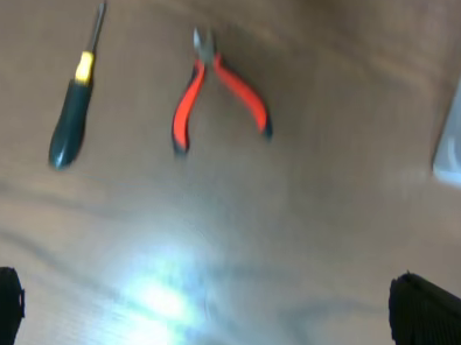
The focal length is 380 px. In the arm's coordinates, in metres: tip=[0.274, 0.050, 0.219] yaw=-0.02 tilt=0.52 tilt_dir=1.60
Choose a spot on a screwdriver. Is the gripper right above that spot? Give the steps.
Screwdriver: pixel (68, 135)
Going straight down, the gripper lands at: (212, 215)
Offset right in the image ≈ -0.122 m
Offset up in the image ≈ 0.066 m
Image right, in the arm's axes = (cos(yaw), sin(yaw)) = (cos(-0.02), sin(-0.02)) = (1.000, -0.020)
Image up, in the arm's axes = (-sin(yaw), cos(yaw)) = (0.020, 1.000)
Move = offset right × image right + offset up × image up = -0.122 × (1.000, -0.020) + 0.066 × (0.020, 1.000) = (-0.121, 0.068) m
Goal = tip + move = (0.274, 0.050) + (-0.121, 0.068) = (0.153, 0.118) m
Length of the move = √((-0.121)² + 0.068²) = 0.139 m
Lined up (within 0.02 m)? 0.139 ≥ 0.02, so no
